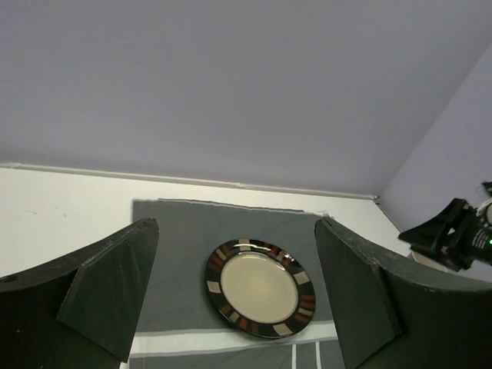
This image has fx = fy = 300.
the plate at (260,288) est. width (millimeters):
221
